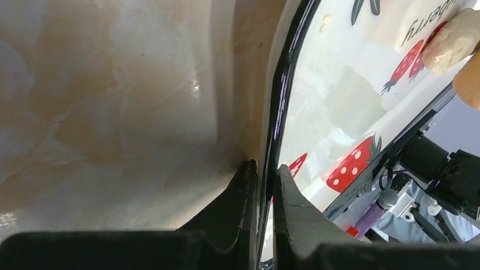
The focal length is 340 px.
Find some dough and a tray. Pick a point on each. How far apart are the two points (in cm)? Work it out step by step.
Dough: pixel (459, 39), depth ≈ 22.7 cm
Tray: pixel (283, 81), depth ≈ 11.6 cm
Offset in the image plane ≈ 13.2 cm
Depth offset = 22.7 - 11.6 = 11.1 cm
Distance = sqrt(offset in the image plane^2 + depth offset^2) = sqrt(13.2^2 + 11.1^2) = 17.2 cm
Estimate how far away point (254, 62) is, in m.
0.103
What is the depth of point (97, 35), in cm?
6.1
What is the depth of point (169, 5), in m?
0.068
